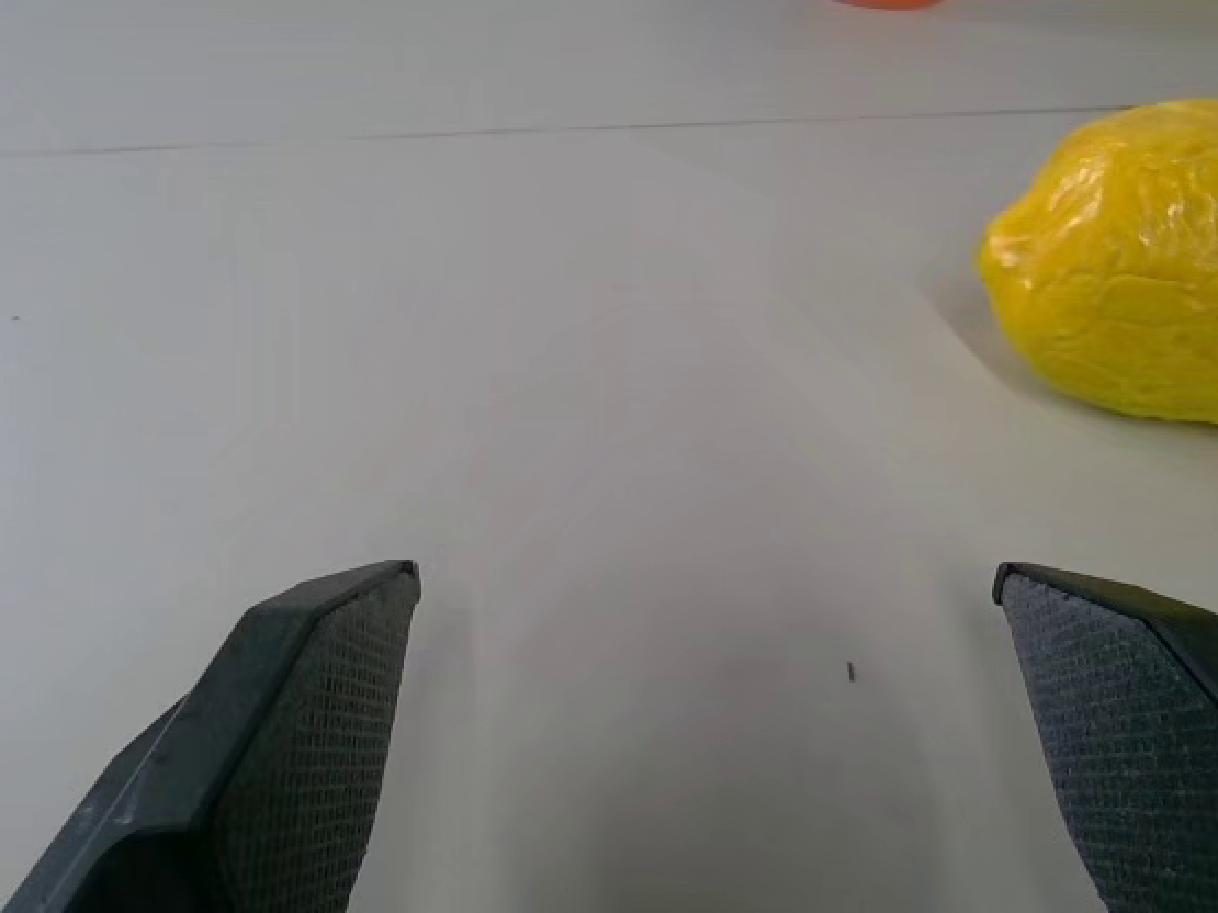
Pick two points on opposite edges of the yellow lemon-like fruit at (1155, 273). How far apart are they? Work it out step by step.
Physical size: about 5.3 cm
Opposite edges: (1155, 106), (1155, 415)
Apparent size = 415 - 106 = 309 px
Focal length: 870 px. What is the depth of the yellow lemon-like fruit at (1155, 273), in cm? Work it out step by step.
Distance from the camera = focal length * physical size / apparent size = 870 * 5.3 / 309 = 14.9 cm
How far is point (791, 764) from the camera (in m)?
0.113
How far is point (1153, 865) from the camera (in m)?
0.072
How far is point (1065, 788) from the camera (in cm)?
8.7
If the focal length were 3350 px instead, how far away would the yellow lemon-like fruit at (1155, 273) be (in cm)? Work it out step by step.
Distance from the camera = focal length * physical size / apparent size = 3350 * 5.3 / 309 = 57.5 cm
